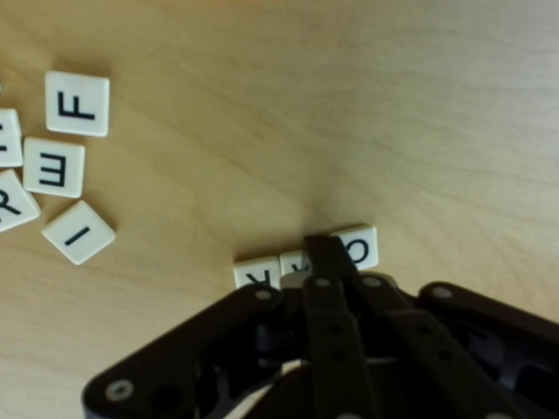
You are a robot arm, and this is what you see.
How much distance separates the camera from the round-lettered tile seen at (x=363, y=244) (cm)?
17.6 centimeters

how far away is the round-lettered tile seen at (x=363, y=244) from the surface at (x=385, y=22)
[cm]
8.2 centimeters

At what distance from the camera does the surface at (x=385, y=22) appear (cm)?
14.6 centimeters

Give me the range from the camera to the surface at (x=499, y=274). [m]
0.201 meters

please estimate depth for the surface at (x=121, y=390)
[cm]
8.3 centimeters

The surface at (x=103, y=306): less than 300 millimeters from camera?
yes

